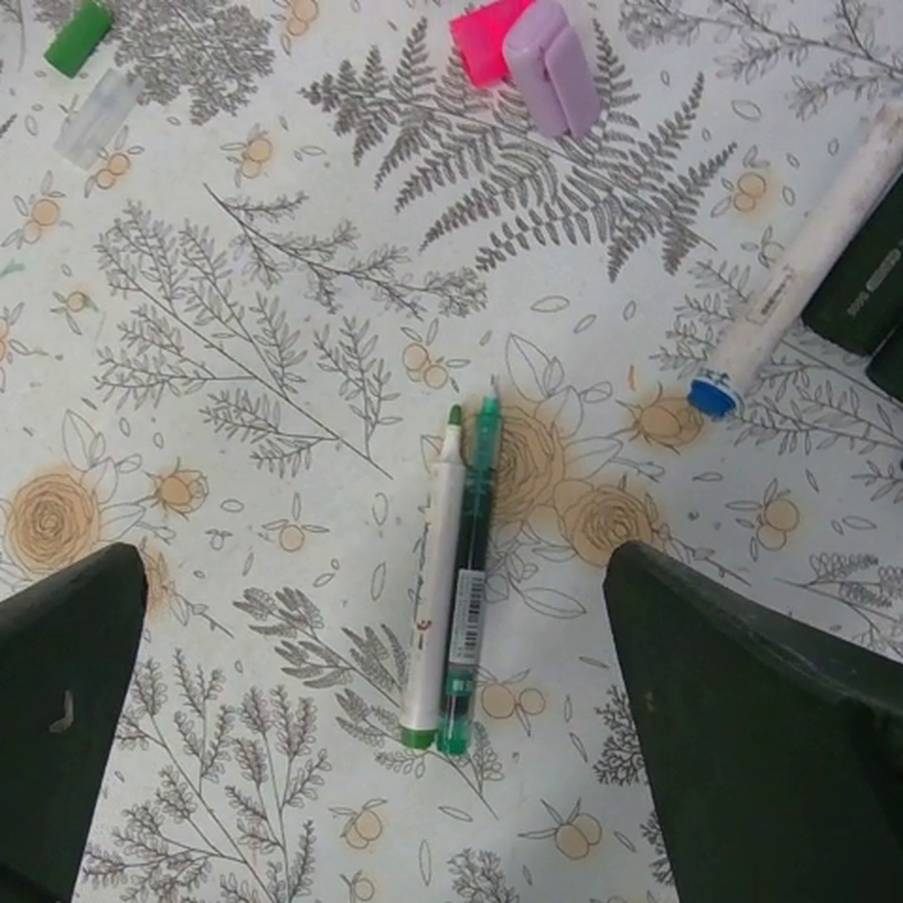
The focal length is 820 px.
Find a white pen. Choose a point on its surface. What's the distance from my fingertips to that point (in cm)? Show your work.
Where the fingertips would meet: pixel (373, 561), depth ≈ 14.9 cm
White pen: pixel (433, 593), depth ≈ 26.3 cm
Ahead = object depth - fingertip depth = 26.3 - 14.9 = 11.4 cm
Right of the fingertips ≈ 1.9 cm
Down from the fingertips ≈ 2.5 cm
Distance = √(ahead² + right² + down²) = √(11.4² + 1.9² + 2.5²) = 11.8 cm
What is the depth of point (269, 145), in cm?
31.3
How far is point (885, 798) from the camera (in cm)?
6.8
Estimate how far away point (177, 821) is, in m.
0.284
